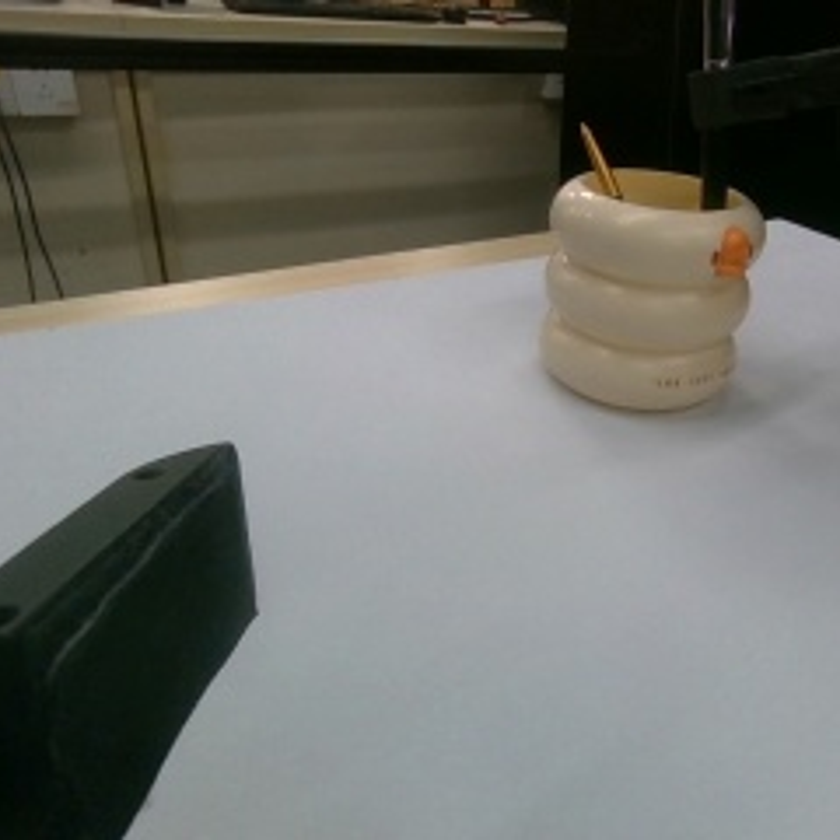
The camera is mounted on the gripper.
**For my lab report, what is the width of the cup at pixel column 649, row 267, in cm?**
9.3 cm

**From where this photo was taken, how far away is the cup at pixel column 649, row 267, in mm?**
329 mm

